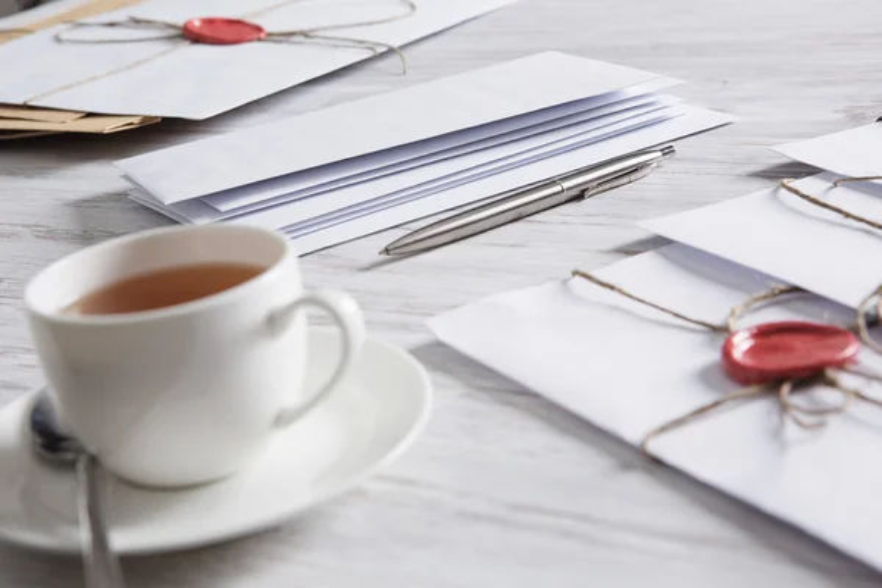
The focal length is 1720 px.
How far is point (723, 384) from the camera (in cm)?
51.6
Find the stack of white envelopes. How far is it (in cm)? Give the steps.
Pixel: (416, 150)
Edge pixels: (134, 199), (725, 115)
Span in the image = sqrt((725 - 134)^2 + (199 - 115)^2) = 597 px
True span ≈ 24.1 cm
Distance = focal length * true span / span in the image = 1720 * 24.1 / 597 = 69.4 cm
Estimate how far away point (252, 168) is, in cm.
66.8
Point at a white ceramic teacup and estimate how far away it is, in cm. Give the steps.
Pixel: (181, 355)
Edge pixels: (46, 369), (363, 331)
Span in the image = sqrt((363 - 46)^2 + (369 - 331)^2) = 319 px
True span ≈ 9.0 cm
Distance = focal length * true span / span in the image = 1720 * 9.0 / 319 = 48.5 cm
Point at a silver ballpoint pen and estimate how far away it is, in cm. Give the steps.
Pixel: (532, 200)
Edge pixels: (382, 253), (673, 150)
Span in the image = sqrt((673 - 382)^2 + (253 - 150)^2) = 309 px
True span ≈ 11.8 cm
Distance = focal length * true span / span in the image = 1720 * 11.8 / 309 = 65.7 cm
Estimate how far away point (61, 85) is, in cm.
81.6
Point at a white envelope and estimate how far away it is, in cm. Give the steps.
Pixel: (377, 124)
Edge pixels: (134, 181), (654, 75)
Span in the image = sqrt((654 - 134)^2 + (181 - 75)^2) = 531 px
True span ≈ 21.7 cm
Distance = focal length * true span / span in the image = 1720 * 21.7 / 531 = 70.3 cm
